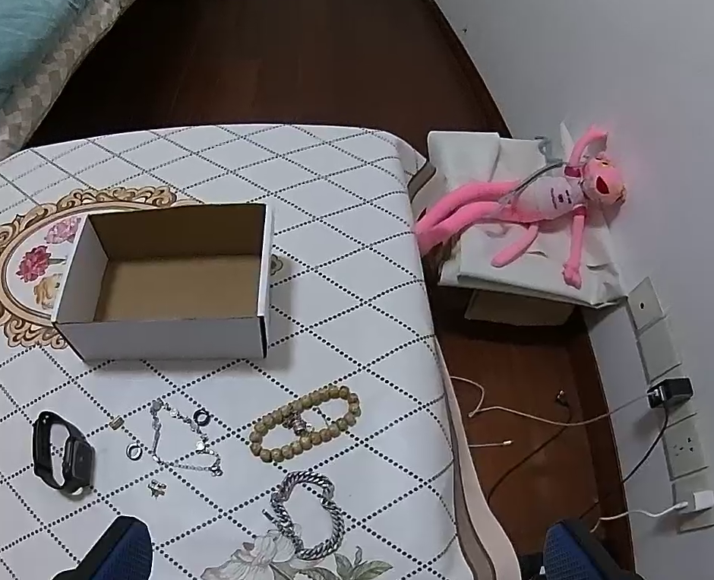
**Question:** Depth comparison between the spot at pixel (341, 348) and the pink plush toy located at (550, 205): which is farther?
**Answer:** pink plush toy located at (550, 205)

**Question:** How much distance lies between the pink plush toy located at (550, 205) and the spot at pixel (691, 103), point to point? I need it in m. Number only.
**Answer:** 0.360

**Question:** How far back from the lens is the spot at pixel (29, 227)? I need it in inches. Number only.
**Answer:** 18.1

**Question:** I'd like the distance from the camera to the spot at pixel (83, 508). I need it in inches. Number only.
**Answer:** 12.1

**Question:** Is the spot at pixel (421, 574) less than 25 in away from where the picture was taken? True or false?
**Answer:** true

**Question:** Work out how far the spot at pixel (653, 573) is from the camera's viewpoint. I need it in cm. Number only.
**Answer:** 60.4

